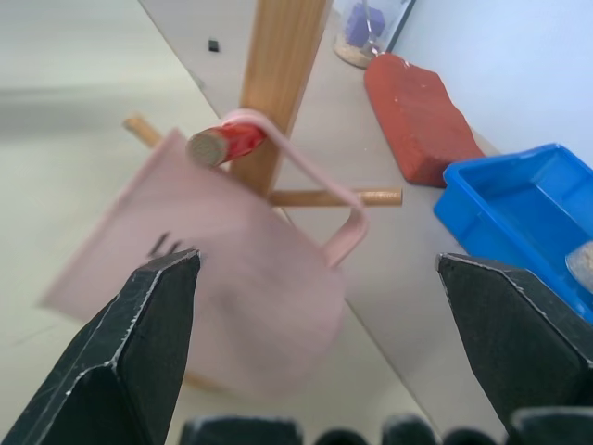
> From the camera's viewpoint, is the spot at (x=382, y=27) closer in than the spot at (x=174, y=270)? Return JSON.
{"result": false}
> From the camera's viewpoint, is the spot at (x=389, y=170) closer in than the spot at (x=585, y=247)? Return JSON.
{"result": false}
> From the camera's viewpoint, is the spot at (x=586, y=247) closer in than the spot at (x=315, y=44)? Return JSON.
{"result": false}
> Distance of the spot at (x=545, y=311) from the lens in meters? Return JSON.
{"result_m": 0.065}
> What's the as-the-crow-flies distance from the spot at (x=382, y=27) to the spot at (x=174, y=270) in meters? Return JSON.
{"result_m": 0.623}
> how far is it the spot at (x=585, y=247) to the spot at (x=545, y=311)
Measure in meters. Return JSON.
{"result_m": 0.391}
